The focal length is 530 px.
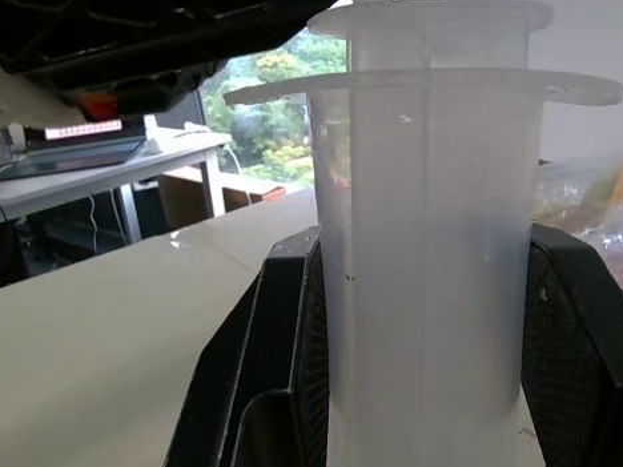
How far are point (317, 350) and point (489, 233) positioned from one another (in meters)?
0.031

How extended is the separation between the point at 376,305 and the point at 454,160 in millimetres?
25

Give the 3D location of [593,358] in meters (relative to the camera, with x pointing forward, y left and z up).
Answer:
(0.059, -0.033, -0.015)

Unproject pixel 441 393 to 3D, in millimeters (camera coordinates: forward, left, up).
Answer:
(82, -21, -25)

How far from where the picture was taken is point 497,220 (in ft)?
0.243

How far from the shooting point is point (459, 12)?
7.1 centimetres

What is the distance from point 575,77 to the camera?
73mm

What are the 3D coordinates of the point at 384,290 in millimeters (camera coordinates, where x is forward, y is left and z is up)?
(79, -11, -9)

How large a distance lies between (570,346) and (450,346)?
0.018m

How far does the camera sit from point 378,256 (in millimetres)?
78

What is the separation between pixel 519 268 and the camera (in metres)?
0.078

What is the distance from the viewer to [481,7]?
70 mm

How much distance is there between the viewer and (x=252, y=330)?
0.228 feet

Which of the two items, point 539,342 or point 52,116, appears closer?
point 539,342

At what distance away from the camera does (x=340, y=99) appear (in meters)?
0.075

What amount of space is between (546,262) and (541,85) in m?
0.026

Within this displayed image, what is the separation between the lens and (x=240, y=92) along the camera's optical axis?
79 mm

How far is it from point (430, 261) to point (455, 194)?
0.034ft

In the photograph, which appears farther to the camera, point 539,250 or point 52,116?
point 52,116

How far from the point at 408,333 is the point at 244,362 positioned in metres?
0.027
